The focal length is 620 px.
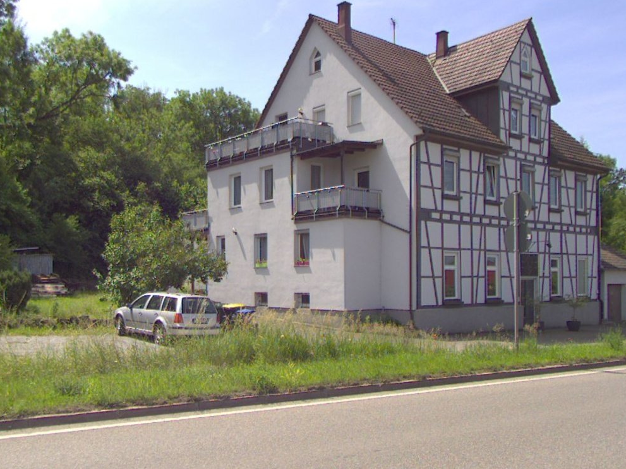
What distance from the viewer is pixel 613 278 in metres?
40.0

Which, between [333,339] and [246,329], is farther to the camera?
[333,339]

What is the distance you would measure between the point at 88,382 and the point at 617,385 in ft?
25.7

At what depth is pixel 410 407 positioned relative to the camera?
7691 mm

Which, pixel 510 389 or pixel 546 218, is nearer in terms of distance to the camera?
pixel 510 389

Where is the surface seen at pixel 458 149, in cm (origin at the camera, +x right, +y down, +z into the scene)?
(613, -349, 2904)

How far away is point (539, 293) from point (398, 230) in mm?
10508

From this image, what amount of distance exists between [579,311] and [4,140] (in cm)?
4595

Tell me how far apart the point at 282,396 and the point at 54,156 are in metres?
40.3

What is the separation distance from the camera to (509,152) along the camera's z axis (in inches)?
1265

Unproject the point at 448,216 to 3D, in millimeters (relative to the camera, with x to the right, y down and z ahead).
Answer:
(5614, -710, 28240)

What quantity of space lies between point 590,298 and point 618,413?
31474 mm

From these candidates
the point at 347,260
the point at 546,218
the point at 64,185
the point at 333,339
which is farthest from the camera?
the point at 64,185

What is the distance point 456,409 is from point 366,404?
104 cm

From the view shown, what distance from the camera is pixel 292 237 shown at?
1105 inches

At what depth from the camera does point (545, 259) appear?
34023 millimetres

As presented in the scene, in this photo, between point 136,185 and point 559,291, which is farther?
point 136,185

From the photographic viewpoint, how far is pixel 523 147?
108ft

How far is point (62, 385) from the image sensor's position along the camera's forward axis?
682 centimetres

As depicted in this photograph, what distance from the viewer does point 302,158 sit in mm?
28426

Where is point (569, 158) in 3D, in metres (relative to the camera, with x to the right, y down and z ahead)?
(12.78, -3.62, 34.96)

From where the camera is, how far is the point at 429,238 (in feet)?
89.4

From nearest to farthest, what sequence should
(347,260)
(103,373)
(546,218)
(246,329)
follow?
(103,373) → (246,329) → (347,260) → (546,218)
